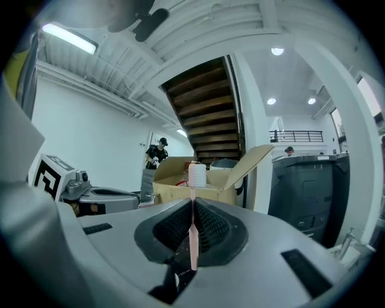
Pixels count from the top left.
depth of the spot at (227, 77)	4 feet.
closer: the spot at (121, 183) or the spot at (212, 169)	The spot at (212, 169).
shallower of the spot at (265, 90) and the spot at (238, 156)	The spot at (238, 156).
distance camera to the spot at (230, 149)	7 feet.
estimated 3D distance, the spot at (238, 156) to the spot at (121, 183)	10 feet.
